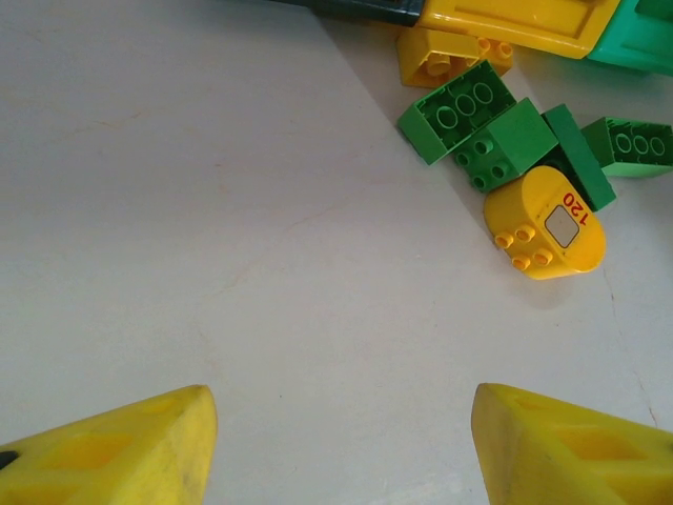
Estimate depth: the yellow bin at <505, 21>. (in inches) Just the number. 9.0
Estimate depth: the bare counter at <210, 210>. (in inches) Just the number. 7.5
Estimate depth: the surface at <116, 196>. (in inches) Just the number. 7.0
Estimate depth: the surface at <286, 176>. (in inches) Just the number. 8.1
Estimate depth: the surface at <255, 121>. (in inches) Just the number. 8.1
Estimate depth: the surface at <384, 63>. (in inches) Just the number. 9.5
